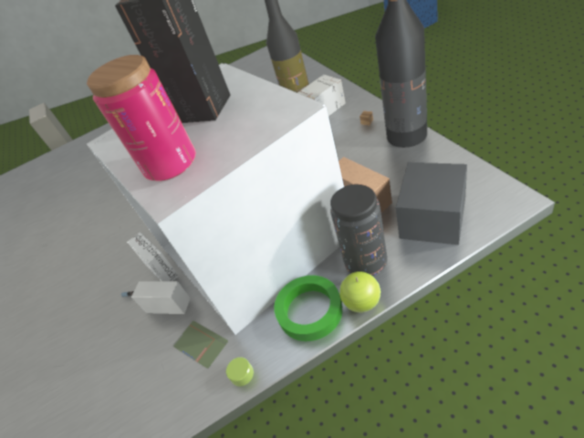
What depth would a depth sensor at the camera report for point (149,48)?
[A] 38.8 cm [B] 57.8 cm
[B]
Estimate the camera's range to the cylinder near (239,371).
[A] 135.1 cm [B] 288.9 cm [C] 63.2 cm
[C]
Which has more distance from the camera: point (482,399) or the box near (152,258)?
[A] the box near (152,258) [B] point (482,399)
[B]
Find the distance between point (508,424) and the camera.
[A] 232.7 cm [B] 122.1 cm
[B]
